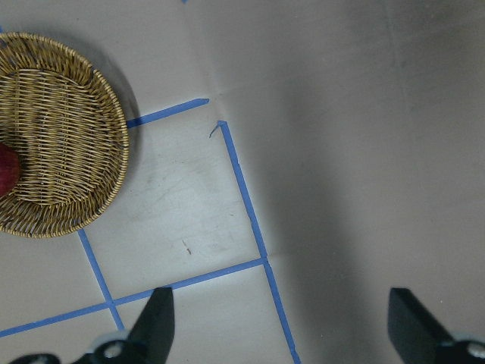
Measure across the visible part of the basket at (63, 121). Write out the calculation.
Actual span ≈ 22.9 cm
Opposite edges: (64, 45), (64, 234)
Span in the image = 234 − 45 = 189 px
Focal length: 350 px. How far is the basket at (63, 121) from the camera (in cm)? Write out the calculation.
Depth = focal length × actual span ÷ span in the image = 350 × 22.9 ÷ 189 = 42.4 cm
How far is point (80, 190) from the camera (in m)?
0.472
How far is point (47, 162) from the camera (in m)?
0.463
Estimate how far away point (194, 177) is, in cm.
47.5
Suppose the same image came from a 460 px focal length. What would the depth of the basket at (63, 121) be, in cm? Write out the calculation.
Depth = focal length × actual span ÷ span in the image = 460 × 22.9 ÷ 189 = 55.7 cm
